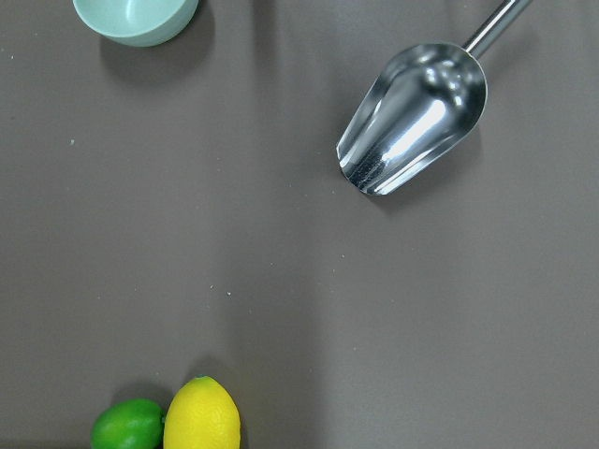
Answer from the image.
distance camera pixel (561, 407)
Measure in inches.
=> 14.8
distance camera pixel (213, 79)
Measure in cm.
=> 46.6
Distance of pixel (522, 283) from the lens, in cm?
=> 39.3
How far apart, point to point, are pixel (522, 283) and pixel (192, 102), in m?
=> 0.375
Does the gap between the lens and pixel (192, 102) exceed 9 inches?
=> yes
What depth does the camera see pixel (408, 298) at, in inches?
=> 16.0
